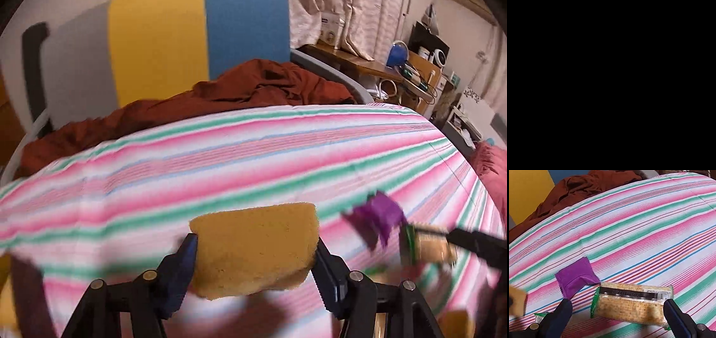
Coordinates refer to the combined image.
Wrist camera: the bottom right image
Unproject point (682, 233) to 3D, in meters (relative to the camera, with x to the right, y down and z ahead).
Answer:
(0.134, -0.041, 0.219)

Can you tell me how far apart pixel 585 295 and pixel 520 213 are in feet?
2.811

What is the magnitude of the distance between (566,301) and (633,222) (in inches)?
8.09

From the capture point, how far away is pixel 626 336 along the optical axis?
142mm

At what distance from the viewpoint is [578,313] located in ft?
0.573

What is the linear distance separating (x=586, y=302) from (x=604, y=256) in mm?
84

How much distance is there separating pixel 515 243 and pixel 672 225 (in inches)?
17.09

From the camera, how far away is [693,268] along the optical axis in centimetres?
17.5

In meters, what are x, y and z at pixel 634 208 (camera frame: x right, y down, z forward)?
(0.050, -0.107, 0.284)

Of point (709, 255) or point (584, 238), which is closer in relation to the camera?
point (709, 255)

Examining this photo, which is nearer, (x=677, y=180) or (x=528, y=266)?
(x=528, y=266)

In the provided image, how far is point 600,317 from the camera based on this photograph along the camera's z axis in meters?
0.165

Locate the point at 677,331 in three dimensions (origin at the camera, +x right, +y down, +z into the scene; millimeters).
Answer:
(47, 55, 72)

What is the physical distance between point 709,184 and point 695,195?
143mm

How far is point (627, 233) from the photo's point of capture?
0.244 metres

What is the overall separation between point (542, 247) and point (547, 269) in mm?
73

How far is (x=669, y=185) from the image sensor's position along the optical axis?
327 millimetres

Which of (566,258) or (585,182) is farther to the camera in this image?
(585,182)

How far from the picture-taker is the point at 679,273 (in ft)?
0.580

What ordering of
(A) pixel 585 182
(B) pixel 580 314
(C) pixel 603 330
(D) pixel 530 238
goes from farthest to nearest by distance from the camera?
(A) pixel 585 182, (D) pixel 530 238, (B) pixel 580 314, (C) pixel 603 330

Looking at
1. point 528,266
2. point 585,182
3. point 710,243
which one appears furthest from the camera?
point 585,182

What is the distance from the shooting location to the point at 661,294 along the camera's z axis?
0.148 metres

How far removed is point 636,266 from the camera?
20.1 centimetres
